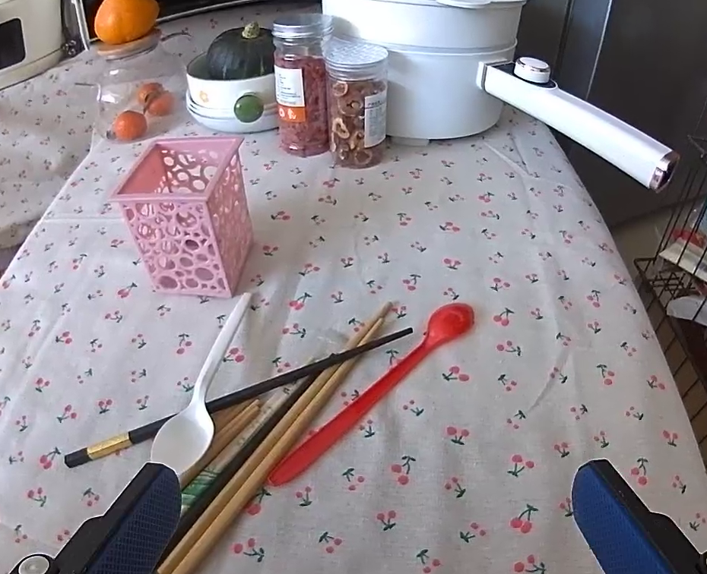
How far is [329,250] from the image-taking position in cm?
38.4

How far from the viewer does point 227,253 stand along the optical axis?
0.33 metres

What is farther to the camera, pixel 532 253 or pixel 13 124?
pixel 13 124

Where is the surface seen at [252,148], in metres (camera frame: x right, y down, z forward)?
(-0.113, -0.156, 0.499)

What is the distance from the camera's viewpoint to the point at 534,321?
1.075 feet

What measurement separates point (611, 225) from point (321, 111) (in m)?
0.70

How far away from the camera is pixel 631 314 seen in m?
0.33

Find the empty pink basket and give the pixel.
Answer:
(187, 224)

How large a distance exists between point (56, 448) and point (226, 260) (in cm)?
18.1

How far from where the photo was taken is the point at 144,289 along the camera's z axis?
14.06 inches

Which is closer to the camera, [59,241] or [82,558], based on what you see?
[82,558]

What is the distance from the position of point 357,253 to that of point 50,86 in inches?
22.93

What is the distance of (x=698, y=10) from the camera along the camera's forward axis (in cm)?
51.7

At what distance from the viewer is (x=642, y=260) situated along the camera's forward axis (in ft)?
1.71

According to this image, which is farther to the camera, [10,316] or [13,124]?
[13,124]

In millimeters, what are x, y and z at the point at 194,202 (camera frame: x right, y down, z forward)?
(-98, -54, 277)

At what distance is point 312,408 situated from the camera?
0.28 m

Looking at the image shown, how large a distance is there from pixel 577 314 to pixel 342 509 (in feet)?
0.75
